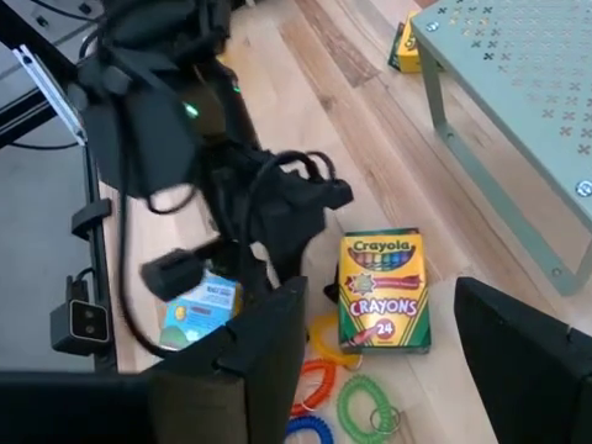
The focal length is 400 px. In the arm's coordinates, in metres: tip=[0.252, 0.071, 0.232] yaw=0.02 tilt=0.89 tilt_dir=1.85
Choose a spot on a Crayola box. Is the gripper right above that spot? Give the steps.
Crayola box: at (384, 296)
Going straight down, the gripper lands at: (451, 388)
Error right in the picture ≈ -0.043 m
Error up in the picture ≈ 0.068 m
Picture right, in the arm's axes = (cos(yaw), sin(yaw)) = (cos(0.02), sin(0.02)) = (1.000, 0.020)
Picture up, in the arm's axes = (-sin(yaw), cos(yaw)) = (-0.020, 1.000)
Move = error right × picture right + error up × picture up = -0.043 × (1.000, 0.020) + 0.068 × (-0.020, 1.000) = (-0.044, 0.067) m
Target = tip + move = (0.252, 0.071) + (-0.044, 0.067) = (0.208, 0.138) m
Distance to move = √((-0.044)² + 0.067²) = 0.080 m
Lined up (within 0.02 m)? 0.080 ≥ 0.02, so no
